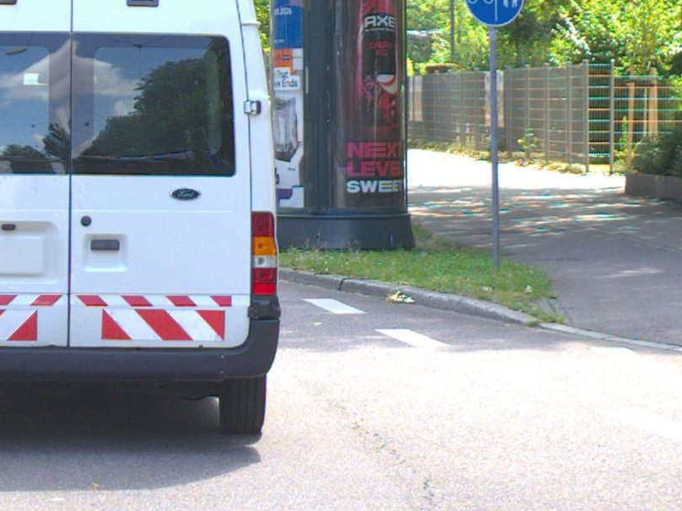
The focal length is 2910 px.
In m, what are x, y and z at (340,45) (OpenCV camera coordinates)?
(-0.01, -2.23, 30.98)

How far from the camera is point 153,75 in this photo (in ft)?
49.8

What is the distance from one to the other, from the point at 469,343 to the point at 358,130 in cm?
1054

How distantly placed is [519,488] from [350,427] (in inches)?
101

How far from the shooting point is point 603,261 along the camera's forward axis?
1159 inches

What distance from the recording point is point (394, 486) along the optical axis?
12436 millimetres

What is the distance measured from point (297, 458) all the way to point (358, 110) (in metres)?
17.7

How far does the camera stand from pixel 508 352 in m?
20.0

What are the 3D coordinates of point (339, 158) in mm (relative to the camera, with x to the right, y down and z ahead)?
(-10, -1036, 31089)

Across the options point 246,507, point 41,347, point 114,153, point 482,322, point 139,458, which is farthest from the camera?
point 482,322

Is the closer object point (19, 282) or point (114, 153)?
point (19, 282)

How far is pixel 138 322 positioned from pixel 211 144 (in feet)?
9.02

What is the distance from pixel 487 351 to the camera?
20217mm

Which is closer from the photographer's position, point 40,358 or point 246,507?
point 246,507

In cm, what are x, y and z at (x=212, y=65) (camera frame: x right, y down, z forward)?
(-67, -99, 1519)

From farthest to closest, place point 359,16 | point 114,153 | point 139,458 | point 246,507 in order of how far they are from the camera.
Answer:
point 359,16, point 114,153, point 139,458, point 246,507

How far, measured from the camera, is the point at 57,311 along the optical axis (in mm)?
12572

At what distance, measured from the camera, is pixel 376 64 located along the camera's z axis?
31.1 m

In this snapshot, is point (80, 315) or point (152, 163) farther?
point (152, 163)

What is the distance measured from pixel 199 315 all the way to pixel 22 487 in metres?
1.10

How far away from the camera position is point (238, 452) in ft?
43.7

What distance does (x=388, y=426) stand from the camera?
593 inches

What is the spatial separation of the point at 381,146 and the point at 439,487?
61.9ft
